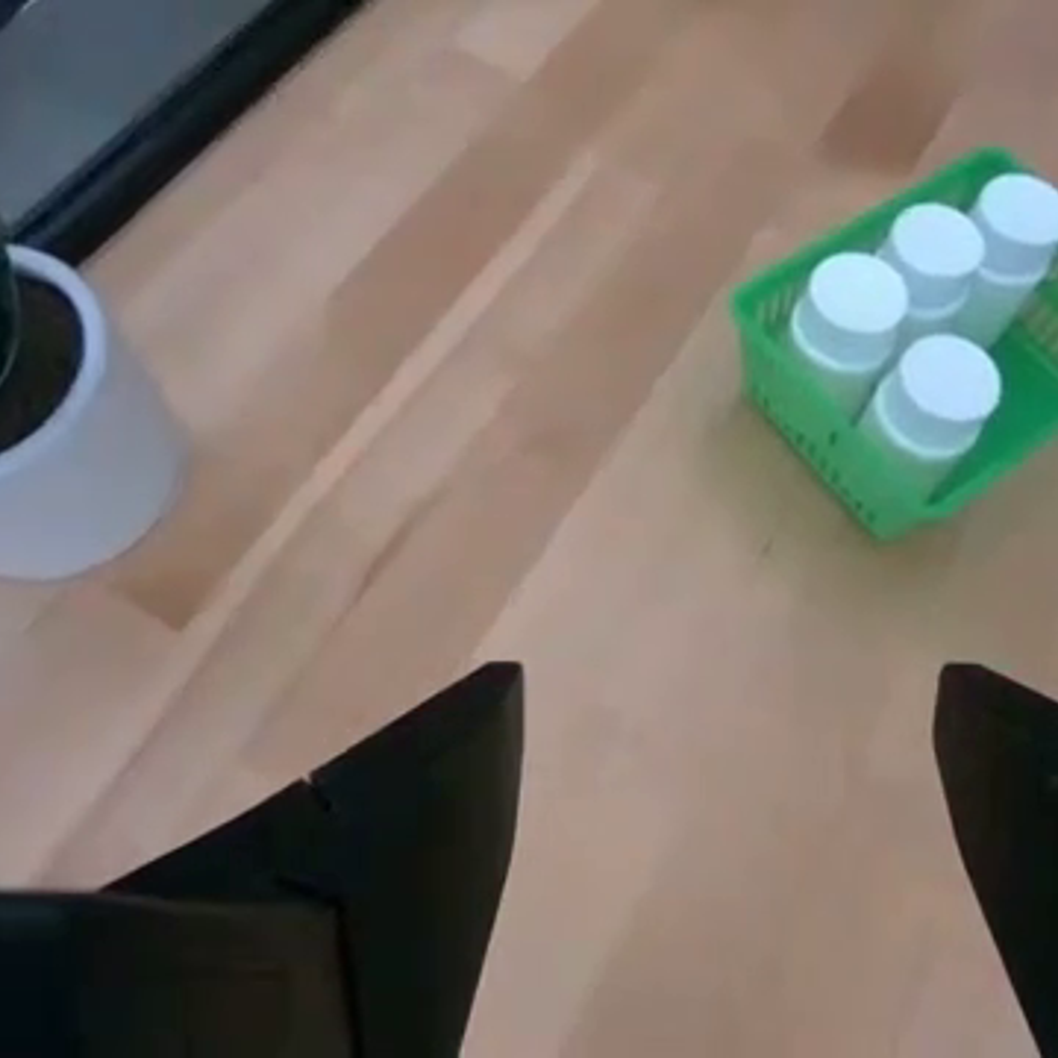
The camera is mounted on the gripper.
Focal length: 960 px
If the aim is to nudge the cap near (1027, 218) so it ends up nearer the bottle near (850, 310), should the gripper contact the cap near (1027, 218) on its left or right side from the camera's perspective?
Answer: right
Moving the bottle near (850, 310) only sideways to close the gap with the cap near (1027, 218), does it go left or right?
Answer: right
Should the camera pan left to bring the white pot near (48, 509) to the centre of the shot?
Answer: yes
